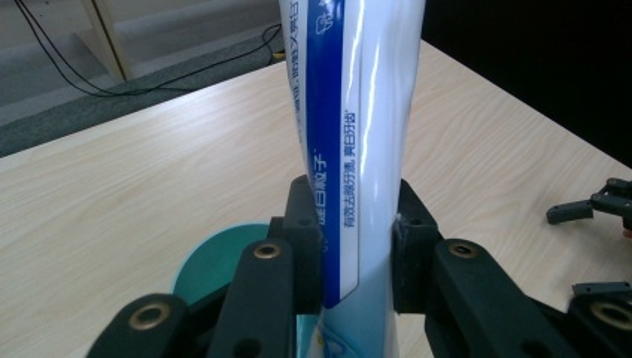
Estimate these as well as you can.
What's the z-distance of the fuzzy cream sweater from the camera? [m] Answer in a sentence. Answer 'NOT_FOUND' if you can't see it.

NOT_FOUND

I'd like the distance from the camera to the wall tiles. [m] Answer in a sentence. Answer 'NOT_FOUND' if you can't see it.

NOT_FOUND

Locate the glossy plastic toothpaste tube with one point. Answer 'NOT_FOUND' if you can't see it.

(358,149)

